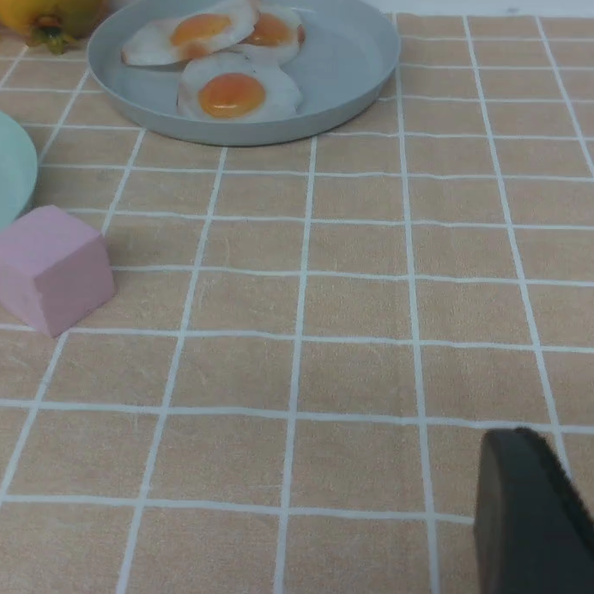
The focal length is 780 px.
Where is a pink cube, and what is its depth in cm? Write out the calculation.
Position in the image: (46, 257)
Edges: (19, 219), (82, 318)
Span in pixels = √((82 − 19)² + (318 − 219)²) = 117 px
True span ≈ 4.7 cm
Depth = focal length × true span / span in pixels = 780 × 4.7 / 117 = 31.3 cm
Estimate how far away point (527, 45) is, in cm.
49.8
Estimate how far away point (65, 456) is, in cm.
27.6
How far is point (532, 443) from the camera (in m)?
0.103
